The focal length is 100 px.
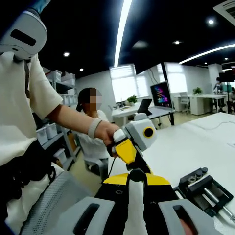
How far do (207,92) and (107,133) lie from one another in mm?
6436

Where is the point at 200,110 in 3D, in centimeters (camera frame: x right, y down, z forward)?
(310.7, -31.6, 301.8)

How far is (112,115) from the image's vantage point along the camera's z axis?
7.466ft

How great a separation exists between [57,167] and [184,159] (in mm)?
443

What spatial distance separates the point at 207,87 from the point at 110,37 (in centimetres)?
551.0

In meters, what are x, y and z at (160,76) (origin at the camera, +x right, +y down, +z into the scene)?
(1.964, -1.995, 4.381)

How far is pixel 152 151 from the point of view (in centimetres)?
46.3

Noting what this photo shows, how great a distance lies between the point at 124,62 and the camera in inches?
177.41

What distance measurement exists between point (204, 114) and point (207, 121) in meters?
3.589

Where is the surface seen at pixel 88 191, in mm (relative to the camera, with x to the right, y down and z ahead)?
(-88, 198, 224)

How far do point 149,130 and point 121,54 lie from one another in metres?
4.253

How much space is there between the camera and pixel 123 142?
0.567ft

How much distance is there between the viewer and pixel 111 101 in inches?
188.19

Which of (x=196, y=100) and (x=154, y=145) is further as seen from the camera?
(x=196, y=100)

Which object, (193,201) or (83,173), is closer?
(193,201)

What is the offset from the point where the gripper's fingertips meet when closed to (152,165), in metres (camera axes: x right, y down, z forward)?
(0.107, 0.118, 0.238)

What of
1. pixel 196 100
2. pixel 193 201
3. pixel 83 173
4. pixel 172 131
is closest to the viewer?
pixel 193 201

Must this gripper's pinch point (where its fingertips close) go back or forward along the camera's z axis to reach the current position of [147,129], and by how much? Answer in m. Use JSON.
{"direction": "forward", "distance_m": 0.121}

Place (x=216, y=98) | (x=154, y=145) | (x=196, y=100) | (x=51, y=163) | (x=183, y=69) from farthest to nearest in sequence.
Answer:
(x=183, y=69)
(x=196, y=100)
(x=216, y=98)
(x=154, y=145)
(x=51, y=163)

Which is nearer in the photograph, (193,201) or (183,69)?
(193,201)

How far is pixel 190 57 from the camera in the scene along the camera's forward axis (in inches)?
130.14

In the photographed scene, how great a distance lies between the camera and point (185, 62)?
4.105 metres

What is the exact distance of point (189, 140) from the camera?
17.55 inches

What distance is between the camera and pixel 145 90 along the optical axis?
4.709 meters

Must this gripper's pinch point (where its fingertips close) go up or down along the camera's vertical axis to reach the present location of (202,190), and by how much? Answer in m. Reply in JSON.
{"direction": "down", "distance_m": 0.108}

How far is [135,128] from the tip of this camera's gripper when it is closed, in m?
0.129

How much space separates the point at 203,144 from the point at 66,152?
227.9 centimetres
